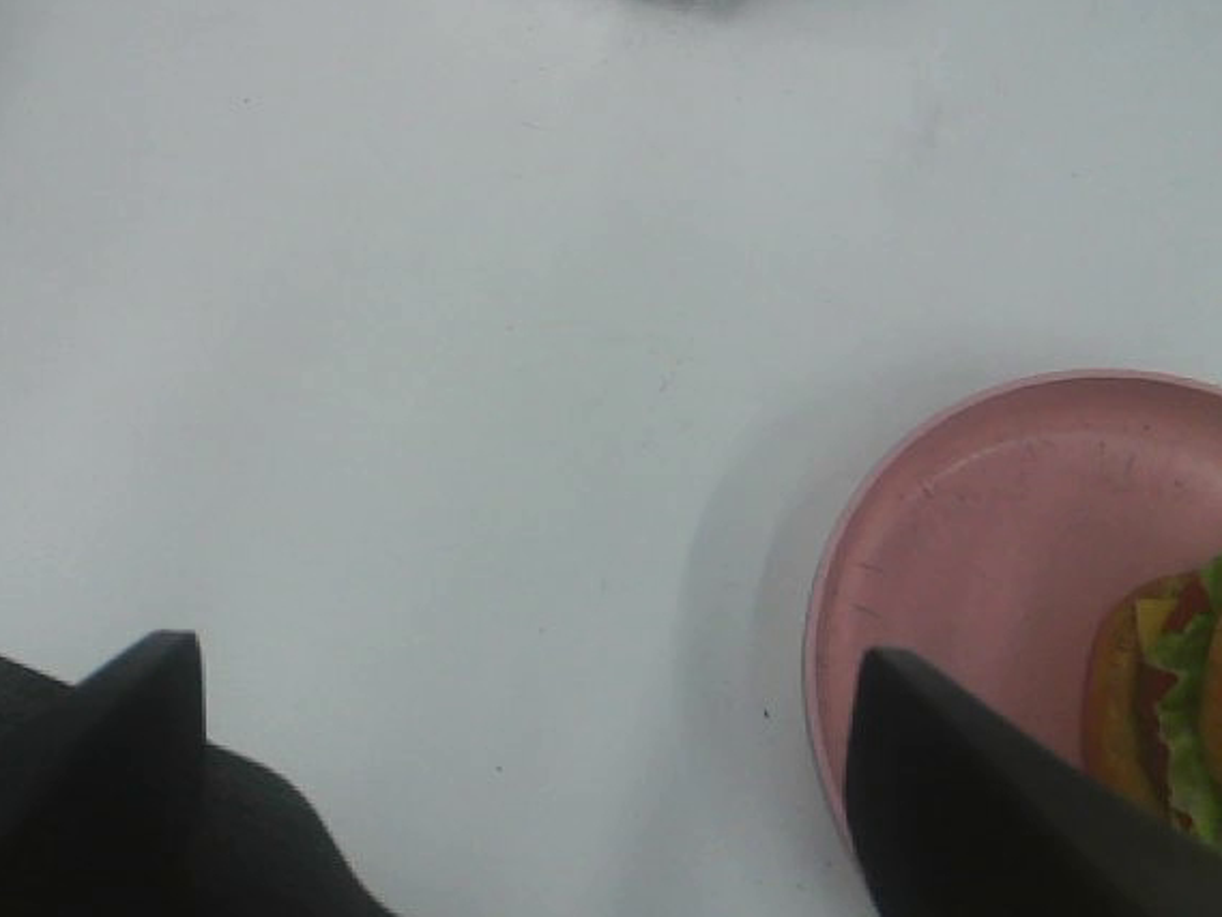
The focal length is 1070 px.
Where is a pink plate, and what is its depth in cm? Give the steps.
Location: (984, 548)
Endpoints: (962, 404), (1077, 748)
Apparent size = sqrt((1077 - 962)**2 + (748 - 404)**2) = 363 px
True size ~ 10.9 cm
Distance = focal length * true size / apparent size = 1070 * 10.9 / 363 = 32.1 cm
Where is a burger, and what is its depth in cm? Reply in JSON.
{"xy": [1156, 666], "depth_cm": 29.0}
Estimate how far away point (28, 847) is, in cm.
8.0
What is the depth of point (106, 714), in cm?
9.3
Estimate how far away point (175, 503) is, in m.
0.364
